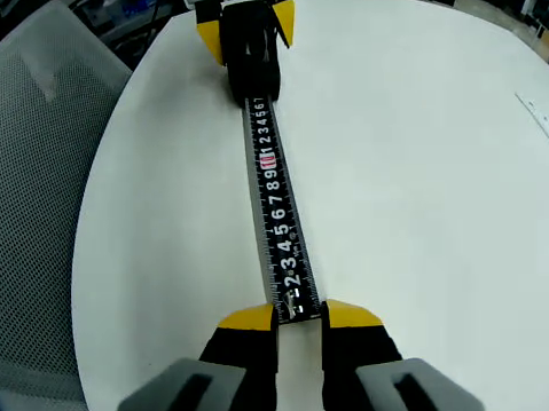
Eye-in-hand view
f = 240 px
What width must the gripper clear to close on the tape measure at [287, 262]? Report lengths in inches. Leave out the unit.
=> 1.0
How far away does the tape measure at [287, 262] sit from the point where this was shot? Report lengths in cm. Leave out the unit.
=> 12.3
